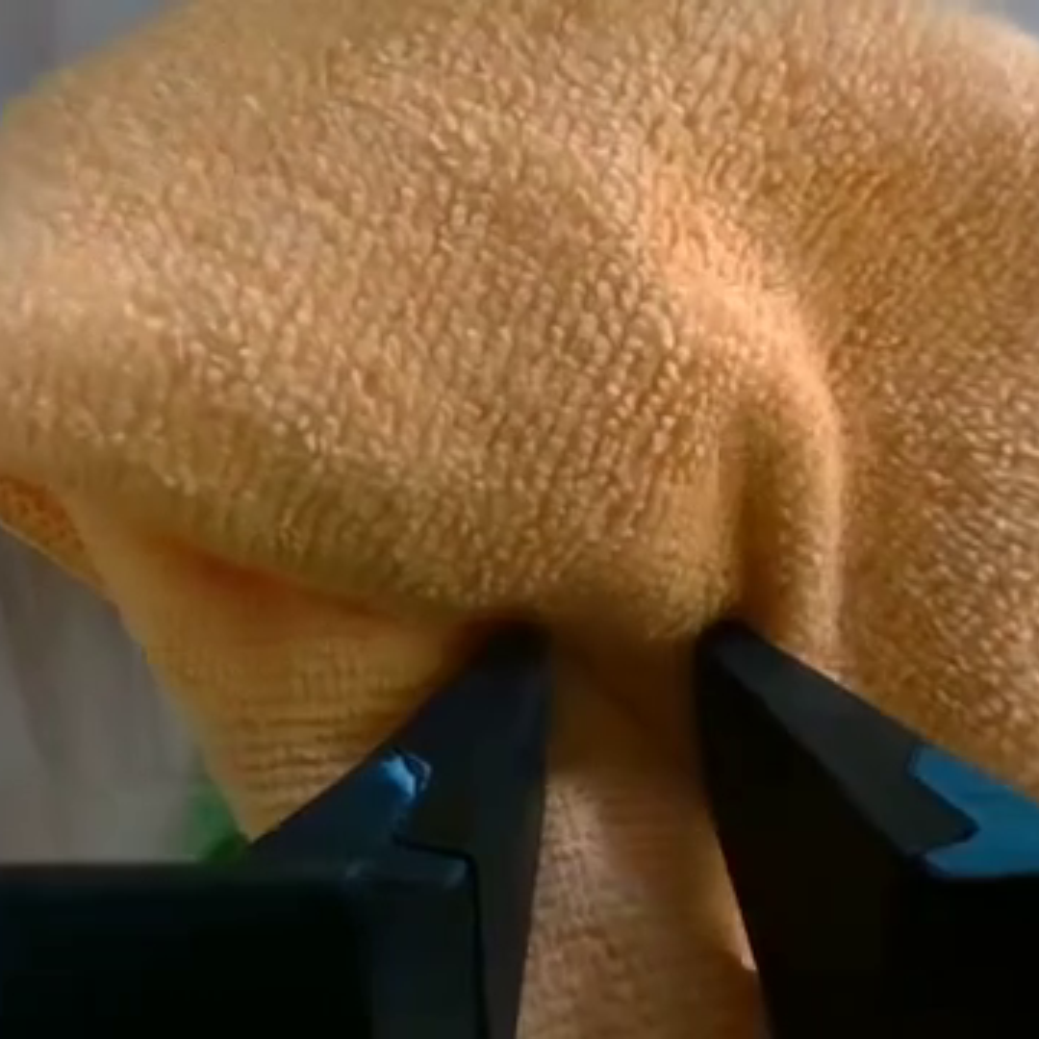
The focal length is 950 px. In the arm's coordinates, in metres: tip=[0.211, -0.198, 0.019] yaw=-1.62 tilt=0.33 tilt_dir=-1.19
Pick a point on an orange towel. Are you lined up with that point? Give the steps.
Orange towel: pixel (431, 316)
Spot straight below the gripper: (642, 676)
Offset right in the image ≈ -0.024 m
Offset up in the image ≈ 0.041 m
Image right, in the arm's axes = (cos(yaw), sin(yaw)) = (cos(-1.62), sin(-1.62)) = (-0.049, -0.999)
Image up, in the arm's axes = (-sin(yaw), cos(yaw)) = (0.999, -0.049)
Move = offset right × image right + offset up × image up = -0.024 × (-0.049, -0.999) + 0.041 × (0.999, -0.049) = (0.042, 0.022) m
Goal = tip + move = (0.211, -0.198) + (0.042, 0.022) = (0.253, -0.176) m
Distance to move = √(0.042² + 0.022²) = 0.047 m
Lined up (within 0.02 m)? 0.047 ≥ 0.02, so no
